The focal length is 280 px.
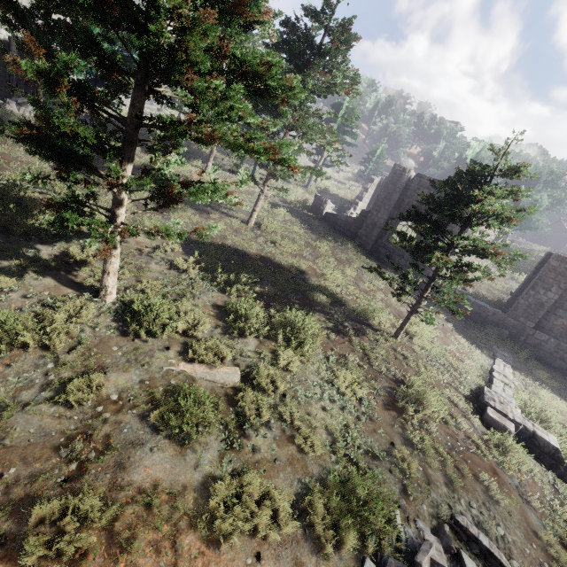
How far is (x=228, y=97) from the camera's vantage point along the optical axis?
14.7 feet

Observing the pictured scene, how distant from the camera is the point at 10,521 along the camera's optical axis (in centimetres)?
377

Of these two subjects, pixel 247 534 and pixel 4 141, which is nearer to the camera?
pixel 247 534

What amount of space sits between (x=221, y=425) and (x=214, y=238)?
9.42 m

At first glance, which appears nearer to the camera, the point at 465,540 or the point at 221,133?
the point at 221,133

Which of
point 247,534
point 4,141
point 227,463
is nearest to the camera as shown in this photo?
point 247,534

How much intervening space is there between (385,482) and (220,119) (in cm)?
861

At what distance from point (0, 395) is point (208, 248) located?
806 centimetres

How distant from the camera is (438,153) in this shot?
66.2 meters

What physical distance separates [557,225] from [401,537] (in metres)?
72.0

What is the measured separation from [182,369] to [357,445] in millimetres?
4748

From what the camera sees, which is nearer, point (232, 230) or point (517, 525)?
point (517, 525)

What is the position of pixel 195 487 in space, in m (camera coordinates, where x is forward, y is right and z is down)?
(4.88, -1.52, 3.52)

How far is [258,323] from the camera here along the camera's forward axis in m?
8.71

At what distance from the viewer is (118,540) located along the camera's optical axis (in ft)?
12.9

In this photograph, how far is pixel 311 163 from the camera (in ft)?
162

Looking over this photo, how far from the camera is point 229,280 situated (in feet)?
36.0

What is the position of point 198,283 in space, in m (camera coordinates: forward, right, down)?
(10.01, -3.02, 0.02)

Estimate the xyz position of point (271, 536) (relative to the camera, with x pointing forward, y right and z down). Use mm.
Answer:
(4766, -201, 4252)

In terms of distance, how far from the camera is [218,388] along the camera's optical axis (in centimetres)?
685

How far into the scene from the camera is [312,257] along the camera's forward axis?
16.2 metres

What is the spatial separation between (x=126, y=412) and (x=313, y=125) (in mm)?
14393

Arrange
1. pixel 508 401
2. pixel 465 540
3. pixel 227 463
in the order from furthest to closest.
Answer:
pixel 508 401
pixel 465 540
pixel 227 463
